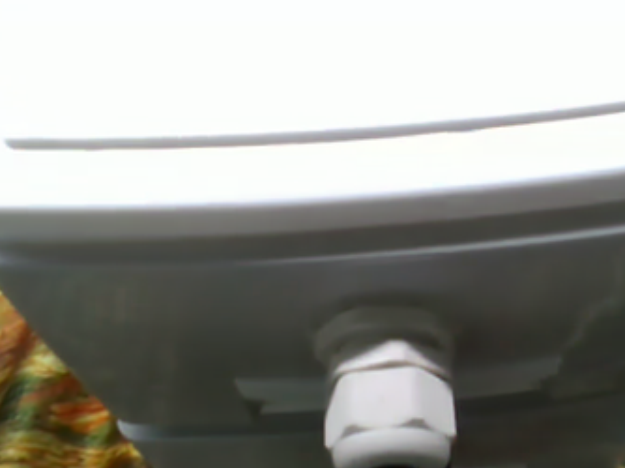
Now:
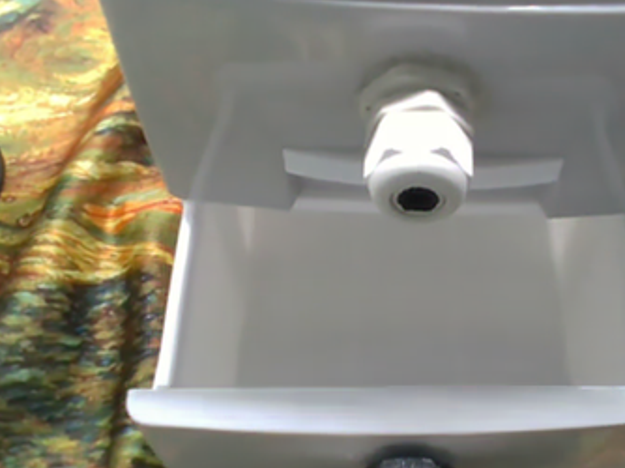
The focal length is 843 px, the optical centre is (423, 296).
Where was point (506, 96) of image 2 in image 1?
[486, 322]
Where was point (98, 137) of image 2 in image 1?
hidden
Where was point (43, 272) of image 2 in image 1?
out of view
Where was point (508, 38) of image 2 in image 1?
[480, 274]
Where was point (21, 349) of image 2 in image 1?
out of view
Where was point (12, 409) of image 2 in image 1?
out of view
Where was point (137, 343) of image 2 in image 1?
out of view
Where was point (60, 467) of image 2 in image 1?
out of view
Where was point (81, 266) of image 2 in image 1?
out of view
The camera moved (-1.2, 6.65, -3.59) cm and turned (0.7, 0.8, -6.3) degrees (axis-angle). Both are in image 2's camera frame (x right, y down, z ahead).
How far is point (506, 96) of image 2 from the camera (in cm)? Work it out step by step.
In image 1: (486, 322)
Lens distortion: small
Corrected for the turn = (486, 322) rotated by (-0.7, -0.8, 6.3) degrees = (470, 338)
Disparity in y = 338 − 96 = 242 px
Pixels from centre = 338 − 296 = 42 px
Depth = (focal length × move down − pixels from centre × move ahead) ÷ disparity = (843 × 6.65 − 42 × (-3.59)) ÷ 242 = (5605.95 − (-150.78)) ÷ 242 = 5756.73 ÷ 242 = 23.8 cm
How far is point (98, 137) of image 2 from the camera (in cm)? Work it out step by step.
In image 1: hidden, so can't triangulate
Depth ≈ 36.8 cm
